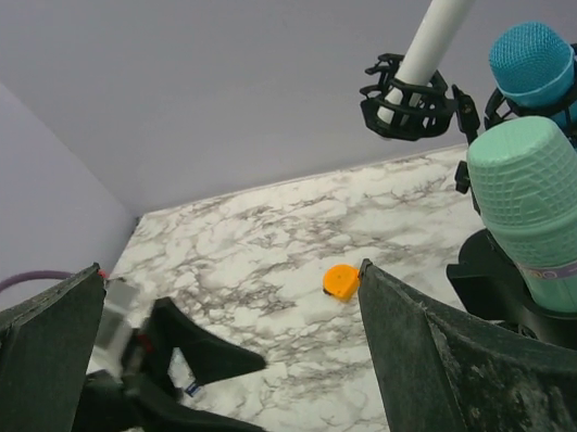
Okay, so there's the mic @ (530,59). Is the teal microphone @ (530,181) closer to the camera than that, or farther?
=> closer
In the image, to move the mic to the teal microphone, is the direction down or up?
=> down
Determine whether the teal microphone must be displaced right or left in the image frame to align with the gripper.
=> left
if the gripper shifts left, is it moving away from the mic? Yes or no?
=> yes
